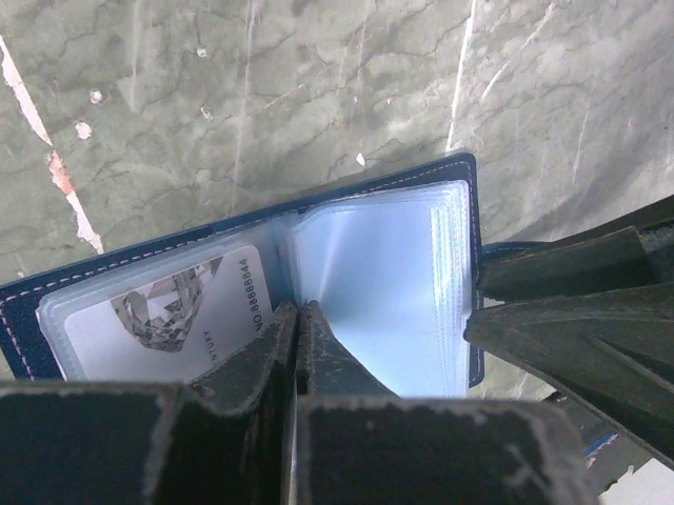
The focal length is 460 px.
how much left or right till im lined up with the card holder at (12,302)
Measure in inches. Format: JSON Positive means right. Answer: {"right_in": -2.8}
Estimate how far from the lens the card holder at (12,302) is. Measure in inches. Format: JSON Answer: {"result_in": 4.5}
